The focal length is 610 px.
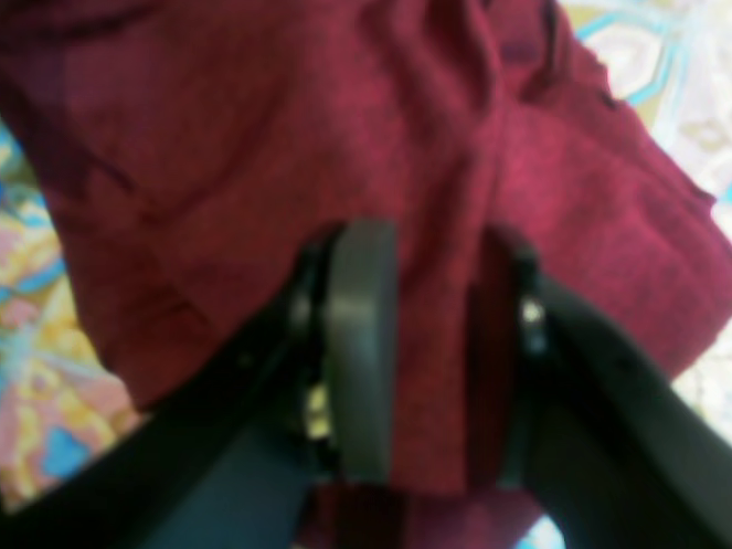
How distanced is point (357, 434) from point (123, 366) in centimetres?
13.2

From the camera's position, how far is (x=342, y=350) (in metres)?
0.090

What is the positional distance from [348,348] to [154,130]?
0.455 feet

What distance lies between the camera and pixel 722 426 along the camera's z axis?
0.174m

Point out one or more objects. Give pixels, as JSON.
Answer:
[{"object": "t-shirt", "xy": [336, 103]}]

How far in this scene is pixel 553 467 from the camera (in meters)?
0.088

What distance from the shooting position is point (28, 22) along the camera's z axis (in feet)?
0.744

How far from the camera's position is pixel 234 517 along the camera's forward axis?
7.1 cm

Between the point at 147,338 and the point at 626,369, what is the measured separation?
0.161m

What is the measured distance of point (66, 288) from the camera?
0.716ft

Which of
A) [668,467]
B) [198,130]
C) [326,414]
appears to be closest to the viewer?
[668,467]

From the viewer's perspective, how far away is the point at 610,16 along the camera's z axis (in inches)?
8.48

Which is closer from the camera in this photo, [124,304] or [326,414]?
[326,414]

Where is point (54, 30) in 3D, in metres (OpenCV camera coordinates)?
(-0.106, -0.084, 0.223)

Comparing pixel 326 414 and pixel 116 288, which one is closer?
pixel 326 414

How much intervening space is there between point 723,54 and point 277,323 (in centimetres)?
20.0

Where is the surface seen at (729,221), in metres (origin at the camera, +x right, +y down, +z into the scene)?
(0.120, -0.018, 0.190)

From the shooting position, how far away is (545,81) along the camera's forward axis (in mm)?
185
